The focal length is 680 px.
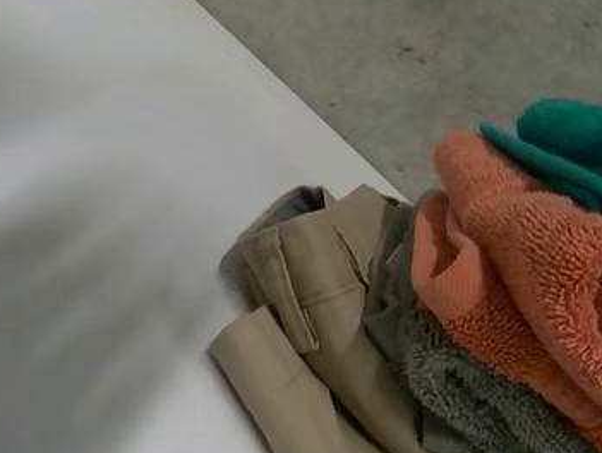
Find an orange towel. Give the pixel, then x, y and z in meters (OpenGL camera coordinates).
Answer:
(565, 292), at (0.081, -0.020, -0.223)

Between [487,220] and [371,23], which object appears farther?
[371,23]

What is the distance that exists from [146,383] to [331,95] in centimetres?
49.0

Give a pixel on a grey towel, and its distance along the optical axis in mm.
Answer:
(496, 417), 267 mm

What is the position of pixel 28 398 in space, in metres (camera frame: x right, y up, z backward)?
(-0.085, -0.054, -0.208)

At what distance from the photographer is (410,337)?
0.277 m

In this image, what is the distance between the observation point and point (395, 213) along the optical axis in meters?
0.433

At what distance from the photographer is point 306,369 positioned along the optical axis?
0.297m

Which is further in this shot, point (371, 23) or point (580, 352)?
point (371, 23)

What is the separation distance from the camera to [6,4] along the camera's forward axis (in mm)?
364

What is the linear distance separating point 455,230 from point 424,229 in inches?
1.12

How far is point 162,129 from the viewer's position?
0.404 m

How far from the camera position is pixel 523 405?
25.5 cm

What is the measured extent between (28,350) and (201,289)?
4.32 inches

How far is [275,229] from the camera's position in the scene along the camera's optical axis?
11.83 inches

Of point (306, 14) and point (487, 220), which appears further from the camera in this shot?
point (306, 14)

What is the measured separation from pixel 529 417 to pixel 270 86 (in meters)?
0.455

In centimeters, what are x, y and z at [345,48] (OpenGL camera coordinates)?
(4.4, 17.8, -67.4)

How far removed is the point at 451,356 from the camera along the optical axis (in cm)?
25.9
